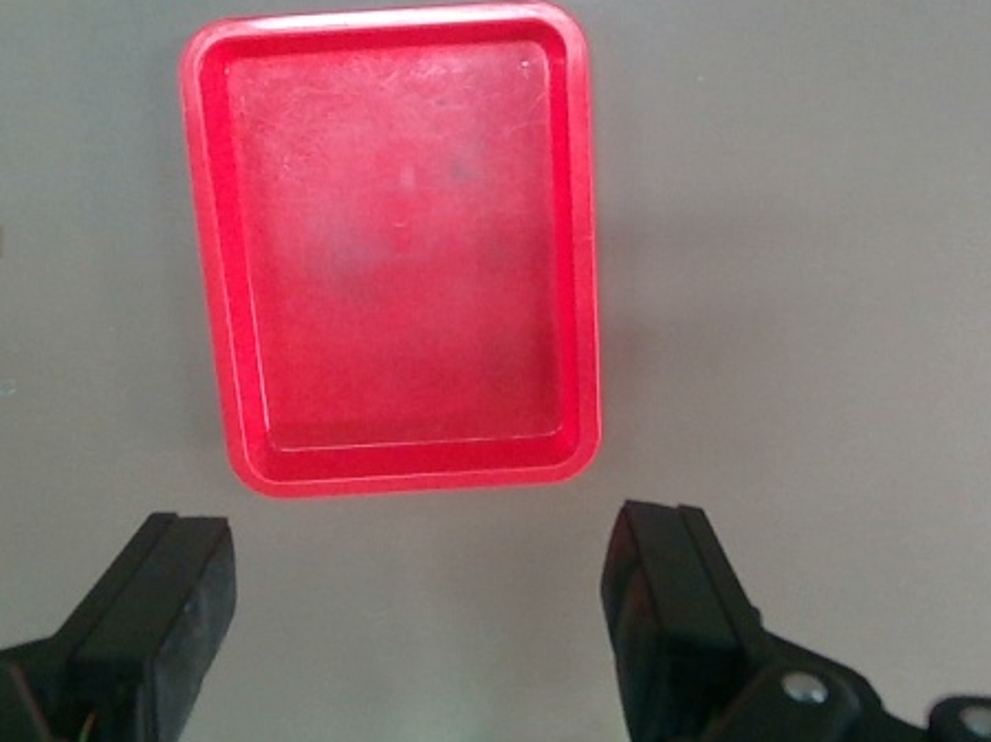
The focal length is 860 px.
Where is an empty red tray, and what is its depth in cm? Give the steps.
Pixel: (234, 386)
Endpoints: (381, 12), (410, 488)
Span in the image = √((410 − 381)² + (488 − 12)²) = 477 px
Physical span ≈ 32.8 cm
Depth = focal length × physical span / span in the image = 860 × 32.8 / 477 = 59.1 cm
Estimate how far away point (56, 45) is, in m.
0.571
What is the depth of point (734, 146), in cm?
58.8
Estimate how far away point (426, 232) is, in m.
0.598
